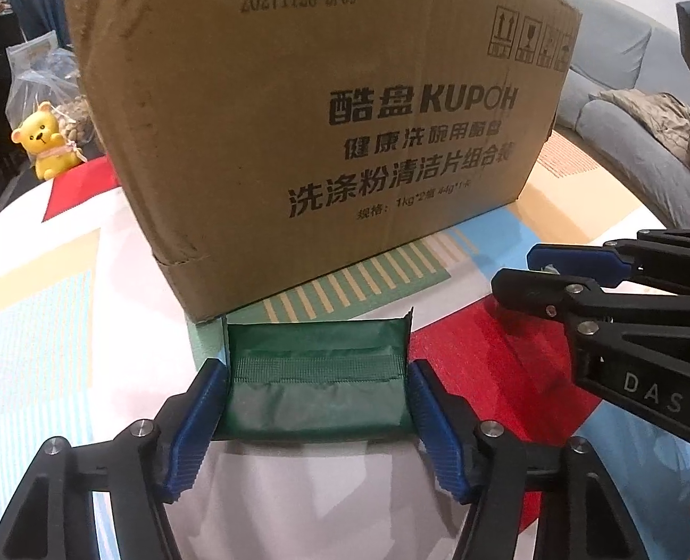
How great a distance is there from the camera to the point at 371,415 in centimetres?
10.7

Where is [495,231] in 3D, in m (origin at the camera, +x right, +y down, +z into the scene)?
(0.098, -0.031, 0.196)

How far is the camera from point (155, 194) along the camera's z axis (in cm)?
8.3

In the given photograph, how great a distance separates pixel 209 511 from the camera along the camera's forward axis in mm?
92

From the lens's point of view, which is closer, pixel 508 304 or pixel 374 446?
pixel 374 446

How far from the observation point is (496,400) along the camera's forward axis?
127 mm

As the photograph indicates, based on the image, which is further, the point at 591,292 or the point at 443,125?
the point at 443,125

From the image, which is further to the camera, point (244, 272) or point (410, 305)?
point (410, 305)

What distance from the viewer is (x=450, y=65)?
0.099m

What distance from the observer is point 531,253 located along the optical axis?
15.3 cm

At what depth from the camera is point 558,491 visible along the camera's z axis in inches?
2.23

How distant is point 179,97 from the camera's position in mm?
66

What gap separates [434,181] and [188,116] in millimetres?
113

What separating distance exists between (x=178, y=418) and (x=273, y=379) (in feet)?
0.140

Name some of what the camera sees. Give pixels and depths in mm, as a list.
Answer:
- dark green foil snack packet (317,387): 111 mm
- cardboard box (309,105): 88 mm

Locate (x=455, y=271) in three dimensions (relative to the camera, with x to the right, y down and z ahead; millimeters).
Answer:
(61, -4, 173)

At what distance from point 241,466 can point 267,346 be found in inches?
1.94

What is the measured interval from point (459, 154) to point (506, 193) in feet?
0.263
